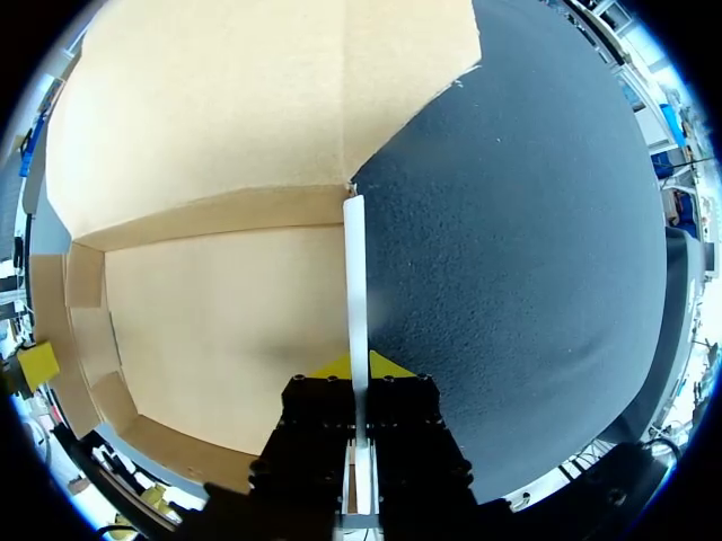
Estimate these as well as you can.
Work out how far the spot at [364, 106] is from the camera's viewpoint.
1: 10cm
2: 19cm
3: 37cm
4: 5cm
1
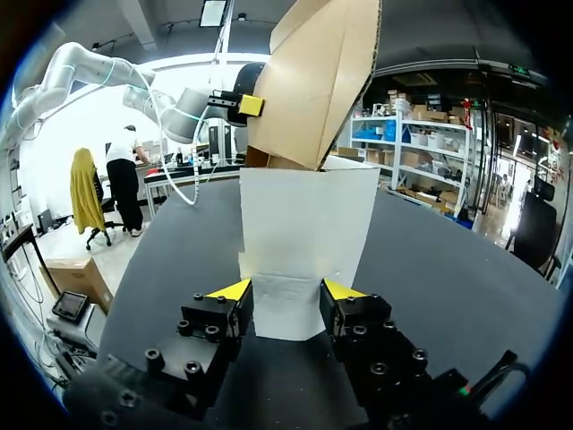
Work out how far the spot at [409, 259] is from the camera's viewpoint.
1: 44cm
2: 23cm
2
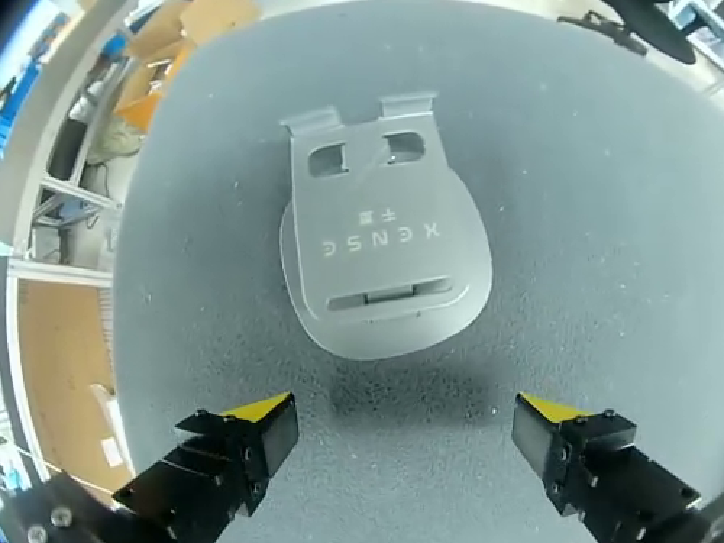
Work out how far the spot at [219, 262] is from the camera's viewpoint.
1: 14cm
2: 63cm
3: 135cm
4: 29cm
1
